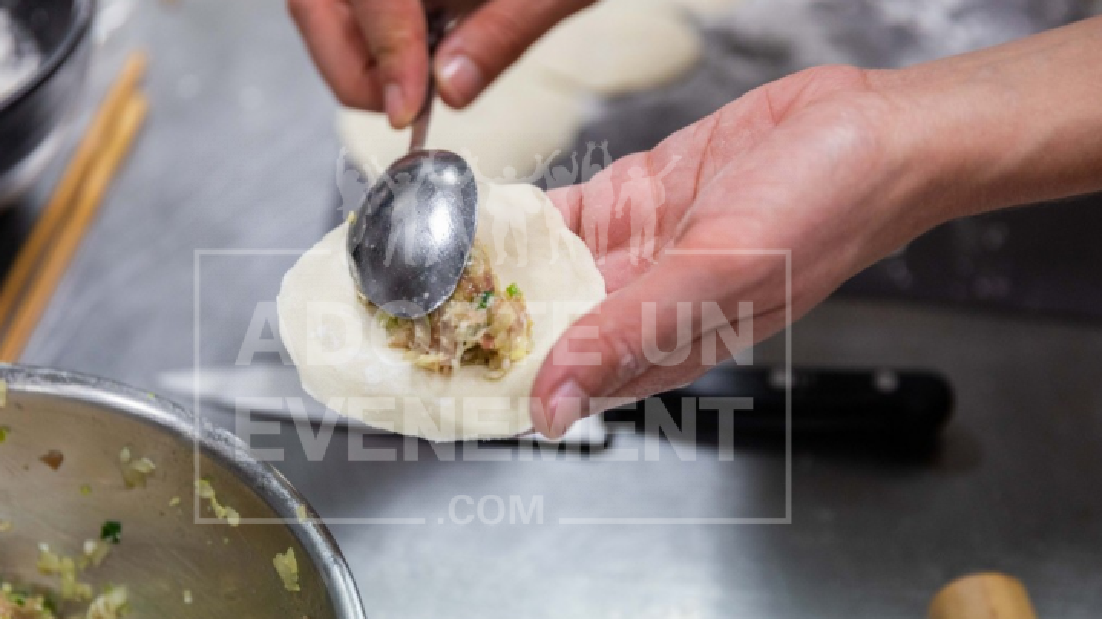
How far into the scene is the dumpling wrapper at column 406, row 386, counting from the camera? Reply in plain English. Looks like 42.9 cm.
Checking: how far is the metal spoon at column 416, row 221 from my camera right now? Reply in plain English. The depth is 42.3 cm.
Which is closer to the camera if you compare the spot at pixel column 353, row 320 and the black knife handle at column 819, row 403? Reply in plain English. That would be the spot at pixel column 353, row 320.
From the camera's viewpoint, is the spot at pixel column 905, row 271 closer in than the spot at pixel column 768, row 609? (yes/no) No
